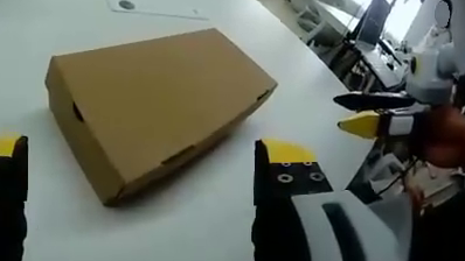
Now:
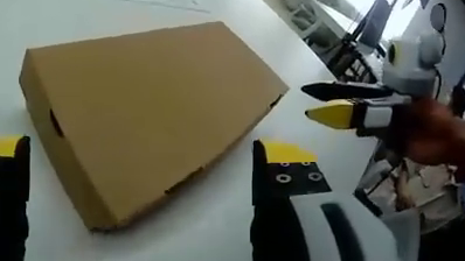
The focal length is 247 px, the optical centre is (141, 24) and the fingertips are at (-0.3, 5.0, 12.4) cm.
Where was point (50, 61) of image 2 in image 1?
[73, 65]
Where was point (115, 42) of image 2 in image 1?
[125, 49]
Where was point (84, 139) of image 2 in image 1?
[100, 122]
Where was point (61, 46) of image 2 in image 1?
[81, 53]
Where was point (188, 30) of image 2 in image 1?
[187, 37]
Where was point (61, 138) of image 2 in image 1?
[82, 123]
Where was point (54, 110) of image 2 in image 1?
[76, 102]
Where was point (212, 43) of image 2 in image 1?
[207, 47]
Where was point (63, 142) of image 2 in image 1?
[83, 126]
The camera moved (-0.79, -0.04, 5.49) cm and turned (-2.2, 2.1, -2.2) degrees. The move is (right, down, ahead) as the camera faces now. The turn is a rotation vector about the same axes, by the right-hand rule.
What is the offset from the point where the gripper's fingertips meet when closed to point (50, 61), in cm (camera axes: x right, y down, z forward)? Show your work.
Match in image 1: (73, 65)
Lens distortion: too large to triangulate
Depth by eye ≈ 19.7 cm
Right of the camera ≈ -7.6 cm
Down from the camera ≈ 3.1 cm
Offset = (right, down, depth) - fingertips = (-7.6, 3.1, 19.7) - (-0.3, 5.0, 12.4) = (-7.3, -1.9, 7.3) cm
Is that point where the fingertips would close? no
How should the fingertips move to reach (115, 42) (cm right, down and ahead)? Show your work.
Match in image 1: (125, 49)
Lens distortion: small
With the camera's turn undone = (125, 49) rotated by (2.2, -2.1, 2.2) degrees = (115, 39)
Shift in y = 39 - 42 = -3 px, too small to triangulate
Depth by eye ≈ 24.8 cm
Right of the camera = (x - centre x) · depth / focal length = (115 - 141) · 24.8 / 247 = -2.6 cm
Down from the camera = (y - centre y) · depth / focal length = (42 - 24) · 24.8 / 247 = 1.8 cm
Offset = (right, down, depth) - fingertips = (-2.6, 1.8, 24.8) - (-0.3, 5.0, 12.4) = (-2.3, -3.2, 12.4) cm
Is that point where the fingertips would close? no
